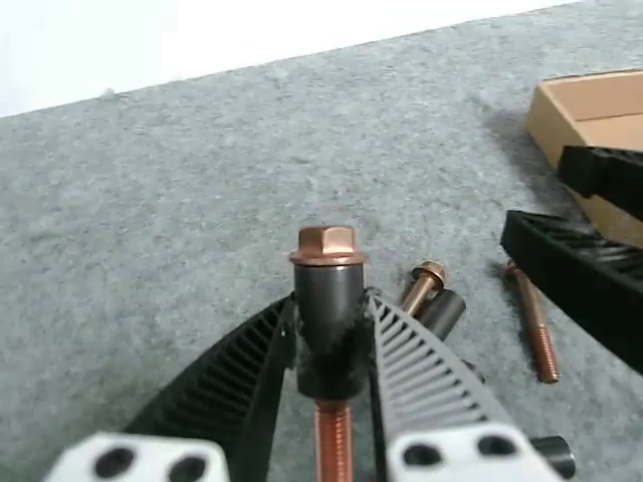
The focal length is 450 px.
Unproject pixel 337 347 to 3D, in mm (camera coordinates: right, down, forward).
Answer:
(4, 26, 112)

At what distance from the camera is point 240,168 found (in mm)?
348

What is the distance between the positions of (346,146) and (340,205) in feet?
0.22

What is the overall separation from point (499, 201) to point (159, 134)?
0.901ft

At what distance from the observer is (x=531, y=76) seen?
0.42 m

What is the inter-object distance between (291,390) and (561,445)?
0.12m

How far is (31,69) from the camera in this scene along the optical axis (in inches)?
15.38

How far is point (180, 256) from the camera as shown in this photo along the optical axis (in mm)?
290

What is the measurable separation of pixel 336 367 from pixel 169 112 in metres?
0.35

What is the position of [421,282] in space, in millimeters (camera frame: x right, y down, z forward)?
(58, 23, 257)

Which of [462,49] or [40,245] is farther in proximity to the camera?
[462,49]

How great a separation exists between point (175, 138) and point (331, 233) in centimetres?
30.2

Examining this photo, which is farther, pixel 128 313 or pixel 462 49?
pixel 462 49

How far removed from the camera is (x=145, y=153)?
1.195ft

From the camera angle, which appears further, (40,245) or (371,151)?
(371,151)

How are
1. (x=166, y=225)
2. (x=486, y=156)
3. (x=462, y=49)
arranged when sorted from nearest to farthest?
(x=166, y=225) → (x=486, y=156) → (x=462, y=49)

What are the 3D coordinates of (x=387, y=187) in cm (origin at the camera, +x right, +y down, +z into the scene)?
(4.9, -4.0, 32.6)

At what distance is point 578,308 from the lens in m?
0.10

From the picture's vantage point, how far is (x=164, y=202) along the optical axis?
325 millimetres

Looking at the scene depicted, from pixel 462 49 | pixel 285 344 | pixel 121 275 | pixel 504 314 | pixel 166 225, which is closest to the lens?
pixel 285 344

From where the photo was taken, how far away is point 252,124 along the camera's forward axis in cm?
38.6

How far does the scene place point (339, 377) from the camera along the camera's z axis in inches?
4.50

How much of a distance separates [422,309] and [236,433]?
18.2 centimetres
